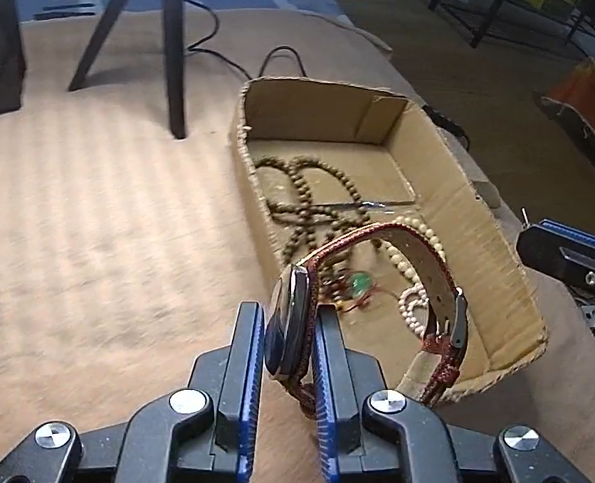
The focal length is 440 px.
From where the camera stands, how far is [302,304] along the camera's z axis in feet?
0.357

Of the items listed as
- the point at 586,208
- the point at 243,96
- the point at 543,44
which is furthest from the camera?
the point at 543,44

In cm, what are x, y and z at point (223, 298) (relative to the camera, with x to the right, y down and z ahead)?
(-4.8, 3.8, 28.4)

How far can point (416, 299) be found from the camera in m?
0.319

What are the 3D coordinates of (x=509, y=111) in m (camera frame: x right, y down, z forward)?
(0.745, -0.441, 1.360)

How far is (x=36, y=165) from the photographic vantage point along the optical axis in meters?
0.297

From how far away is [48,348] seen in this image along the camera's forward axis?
227mm

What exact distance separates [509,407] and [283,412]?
180 millimetres

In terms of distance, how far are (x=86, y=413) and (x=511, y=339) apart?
0.940 feet

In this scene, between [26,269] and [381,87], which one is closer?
[26,269]

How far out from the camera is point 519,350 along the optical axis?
0.923 feet

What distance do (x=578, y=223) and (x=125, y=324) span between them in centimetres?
125.3

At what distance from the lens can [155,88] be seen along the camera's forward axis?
0.390 m

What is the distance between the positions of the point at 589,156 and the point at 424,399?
1696 millimetres

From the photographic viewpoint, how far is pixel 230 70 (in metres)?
0.440

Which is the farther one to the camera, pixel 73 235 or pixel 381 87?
pixel 381 87

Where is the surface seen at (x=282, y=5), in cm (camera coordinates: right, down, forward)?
(-2.0, -35.7, 59.7)

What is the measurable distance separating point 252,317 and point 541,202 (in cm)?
120.9

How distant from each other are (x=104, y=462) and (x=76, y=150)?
312 mm

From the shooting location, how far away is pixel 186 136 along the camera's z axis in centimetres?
36.3

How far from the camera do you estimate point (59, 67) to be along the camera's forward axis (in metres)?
0.366

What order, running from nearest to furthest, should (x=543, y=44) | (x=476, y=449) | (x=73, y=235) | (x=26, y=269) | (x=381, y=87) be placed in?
(x=476, y=449)
(x=26, y=269)
(x=73, y=235)
(x=381, y=87)
(x=543, y=44)

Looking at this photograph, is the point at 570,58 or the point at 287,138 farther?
the point at 570,58
